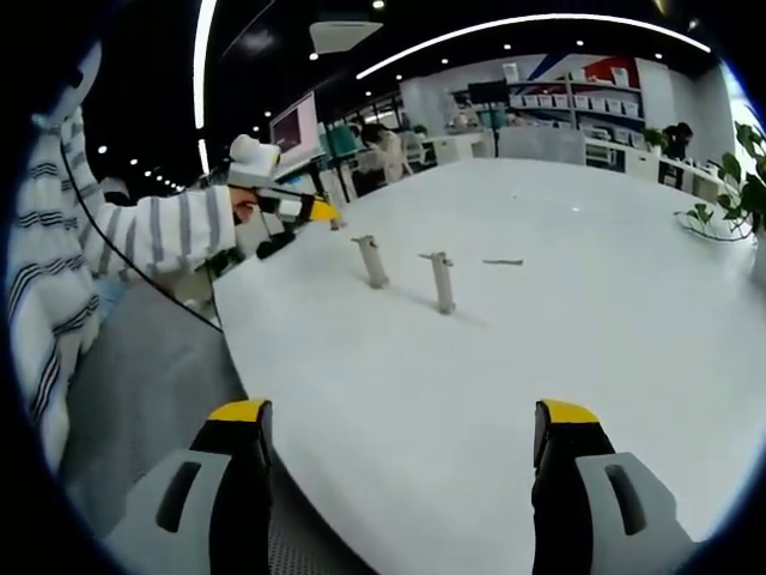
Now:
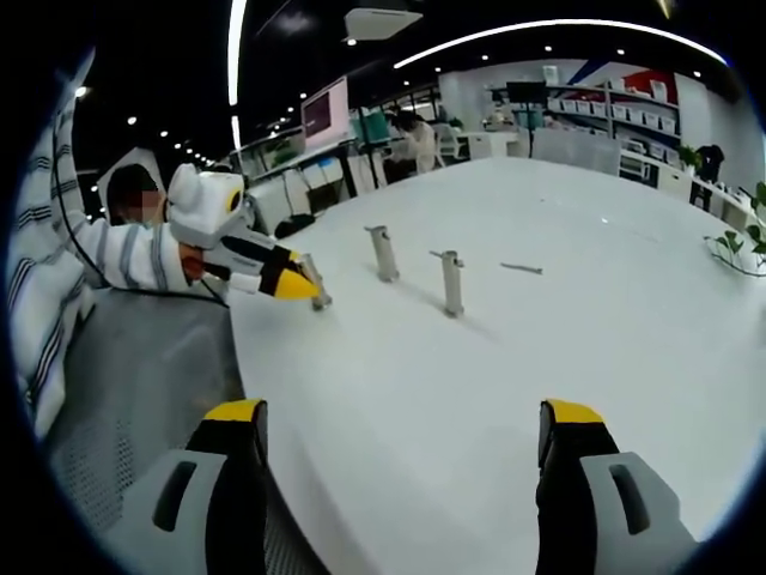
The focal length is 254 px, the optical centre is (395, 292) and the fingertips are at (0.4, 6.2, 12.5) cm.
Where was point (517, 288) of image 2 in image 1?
[502, 281]
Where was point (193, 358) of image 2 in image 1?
[194, 380]
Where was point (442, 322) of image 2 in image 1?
[434, 321]
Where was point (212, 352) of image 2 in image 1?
[210, 374]
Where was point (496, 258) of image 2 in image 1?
[477, 255]
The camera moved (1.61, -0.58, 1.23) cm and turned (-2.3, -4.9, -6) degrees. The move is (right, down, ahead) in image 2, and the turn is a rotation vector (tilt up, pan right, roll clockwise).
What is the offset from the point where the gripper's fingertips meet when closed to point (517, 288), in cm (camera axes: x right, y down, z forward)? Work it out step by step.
Match in image 1: (502, 281)
Lens distortion: too large to triangulate
Depth by eye ≈ 24.5 cm
Right of the camera ≈ 12.8 cm
Down from the camera ≈ -0.4 cm
Offset = (right, down, depth) - fingertips = (12.8, -0.4, 24.5) - (0.4, 6.2, 12.5) = (12.4, -6.6, 12.0) cm
Is that point where the fingertips would close? no
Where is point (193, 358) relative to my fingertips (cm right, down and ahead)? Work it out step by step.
Match in image 1: (194, 380)
Lens distortion: significant, but it mostly cancels in the depth
Without the rotation = (194, 380) rotated by (2.3, 4.9, 6) degrees = (222, 345)
Shift in x = 222 - 193 = 29 px
Pixels from centre = 222 - 395 = -173 px
Depth = (focal length · move right - pixels from centre · move ahead) / shift = (254 · 1.61 - (-173) · 1.23) / 29 = (408.94 - (-212.79)) / 29 = 621.73 / 29 = 21.4 cm
Right of the camera ≈ -23.1 cm
Down from the camera ≈ 7.6 cm
Offset = (right, down, depth) - fingertips = (-23.1, 7.6, 21.4) - (0.4, 6.2, 12.5) = (-23.5, 1.4, 8.9) cm
Is that point where the fingertips would close? no
